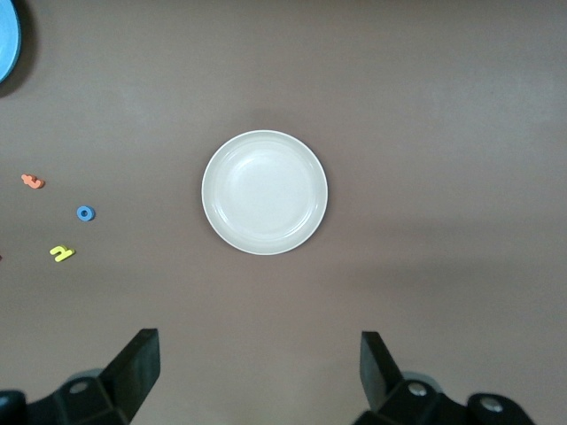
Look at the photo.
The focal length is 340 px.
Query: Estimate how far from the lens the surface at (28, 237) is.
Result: Roughly 58.1 cm
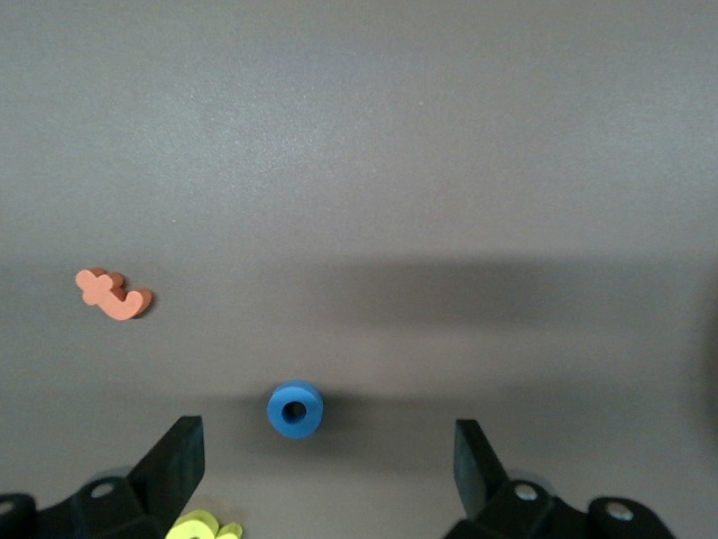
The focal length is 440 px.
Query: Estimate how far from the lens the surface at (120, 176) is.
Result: Roughly 19.1 cm
